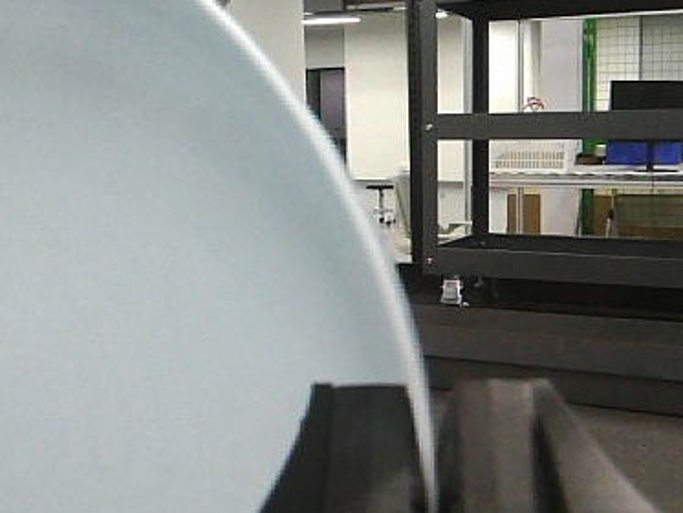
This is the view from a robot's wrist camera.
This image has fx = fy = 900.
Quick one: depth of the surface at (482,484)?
Roughly 9.1 cm.
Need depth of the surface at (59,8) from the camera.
Roughly 14.9 cm from the viewpoint.
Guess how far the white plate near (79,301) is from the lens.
15.7 cm or so.
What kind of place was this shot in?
Indoor lab or workshop
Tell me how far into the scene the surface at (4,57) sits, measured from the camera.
15.5 cm or so.
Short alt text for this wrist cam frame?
Pale round dish held in a gripper
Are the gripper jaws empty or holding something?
Holding something by its rim
